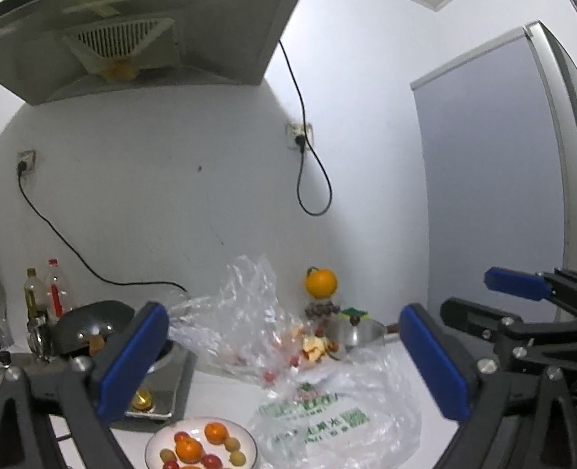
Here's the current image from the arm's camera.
Between point x=157, y=14 and point x=413, y=442, the one that comes first in depth is point x=413, y=442.
Point x=389, y=292 lies at roughly 103.4 centimetres from the camera.
The range from the camera to point x=275, y=379 is 56.9 centimetres.
Going straight from point x=275, y=379 to point x=157, y=14 covers 91.0 centimetres.
Point x=415, y=241 appears at a camera distance of 105.9 centimetres.
